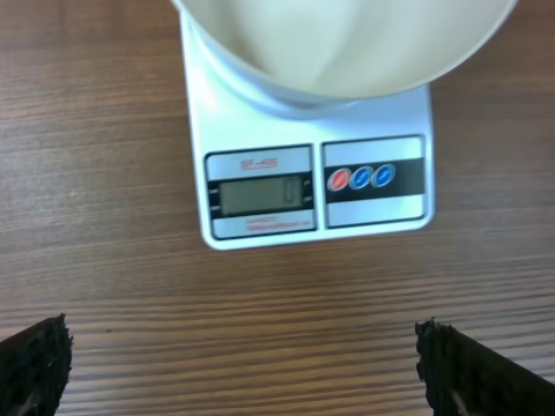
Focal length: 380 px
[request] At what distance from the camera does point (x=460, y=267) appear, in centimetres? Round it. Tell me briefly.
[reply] About 27 centimetres from the camera.
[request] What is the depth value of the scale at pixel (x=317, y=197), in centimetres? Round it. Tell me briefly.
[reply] Maybe 24 centimetres.
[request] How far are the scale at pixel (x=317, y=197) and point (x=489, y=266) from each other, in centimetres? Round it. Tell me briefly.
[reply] Around 14 centimetres.
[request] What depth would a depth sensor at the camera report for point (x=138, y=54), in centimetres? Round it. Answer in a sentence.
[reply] It's 24 centimetres away.
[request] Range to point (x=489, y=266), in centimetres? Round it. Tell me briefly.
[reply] 28 centimetres or so.
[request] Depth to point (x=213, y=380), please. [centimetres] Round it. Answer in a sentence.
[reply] Point (x=213, y=380) sits about 25 centimetres away.
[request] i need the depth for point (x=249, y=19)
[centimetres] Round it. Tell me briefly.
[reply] Roughly 22 centimetres.
